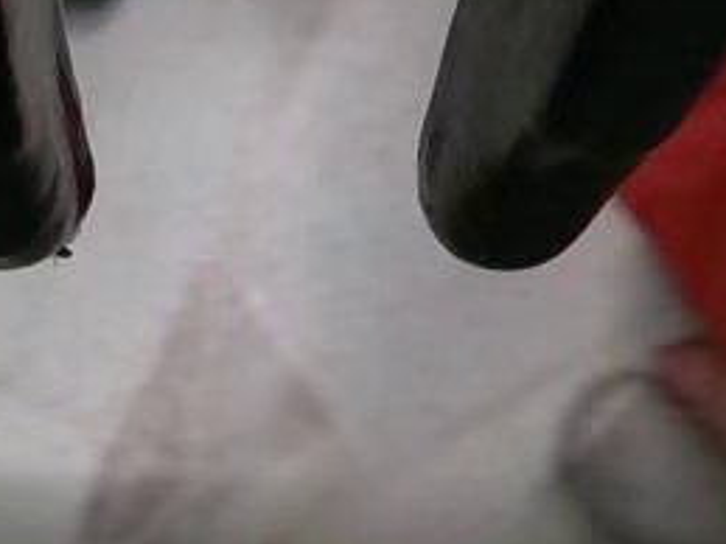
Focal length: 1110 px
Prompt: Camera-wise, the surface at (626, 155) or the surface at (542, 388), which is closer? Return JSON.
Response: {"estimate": "surface at (626, 155)"}

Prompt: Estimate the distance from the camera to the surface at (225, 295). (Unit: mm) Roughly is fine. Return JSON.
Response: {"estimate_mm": 638}

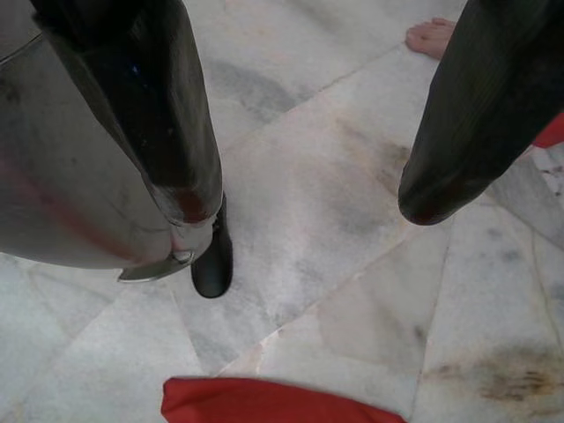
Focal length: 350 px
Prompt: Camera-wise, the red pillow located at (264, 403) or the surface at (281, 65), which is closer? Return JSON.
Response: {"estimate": "red pillow located at (264, 403)"}

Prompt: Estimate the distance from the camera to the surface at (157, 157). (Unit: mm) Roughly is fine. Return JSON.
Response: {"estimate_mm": 63}

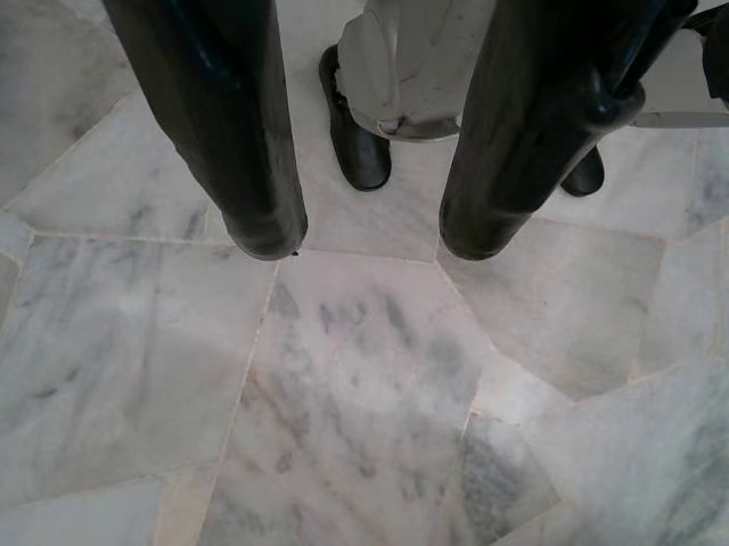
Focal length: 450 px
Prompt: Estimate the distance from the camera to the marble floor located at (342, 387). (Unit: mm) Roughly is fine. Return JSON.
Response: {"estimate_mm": 615}

